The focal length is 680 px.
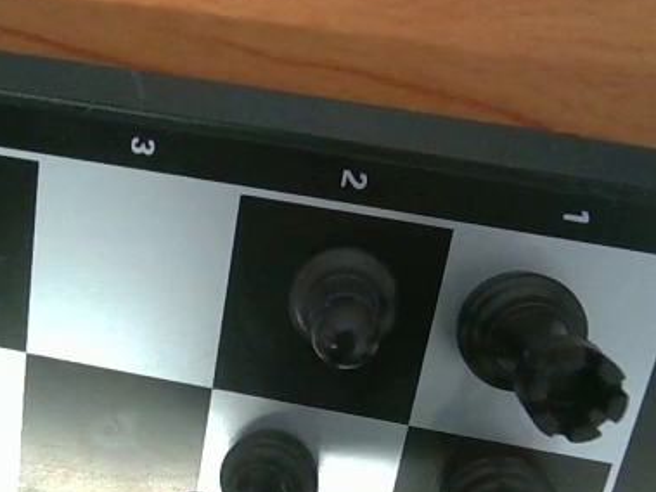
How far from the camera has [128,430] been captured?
0.11m

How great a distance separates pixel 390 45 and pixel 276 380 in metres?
0.06

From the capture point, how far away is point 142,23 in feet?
0.37

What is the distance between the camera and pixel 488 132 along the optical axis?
3.95 inches

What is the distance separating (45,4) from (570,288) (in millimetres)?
95

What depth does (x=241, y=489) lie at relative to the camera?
0.10 m

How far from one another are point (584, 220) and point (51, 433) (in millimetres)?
90

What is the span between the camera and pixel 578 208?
10.1 centimetres

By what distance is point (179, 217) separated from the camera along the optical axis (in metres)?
0.10

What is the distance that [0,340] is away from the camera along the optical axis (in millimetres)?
106

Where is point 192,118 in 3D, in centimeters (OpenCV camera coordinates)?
(-2.0, -1.9, 9.9)

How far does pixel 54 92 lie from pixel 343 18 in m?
0.05

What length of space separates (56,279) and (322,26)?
5.9 cm

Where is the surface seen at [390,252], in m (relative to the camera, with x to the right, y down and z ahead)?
(0.009, 0.001, 0.102)

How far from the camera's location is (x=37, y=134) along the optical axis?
3.92 inches

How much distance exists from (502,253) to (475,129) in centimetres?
1.8

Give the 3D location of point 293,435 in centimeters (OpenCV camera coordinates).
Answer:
(-0.6, 3.1, 10.8)

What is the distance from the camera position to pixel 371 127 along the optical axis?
0.327ft
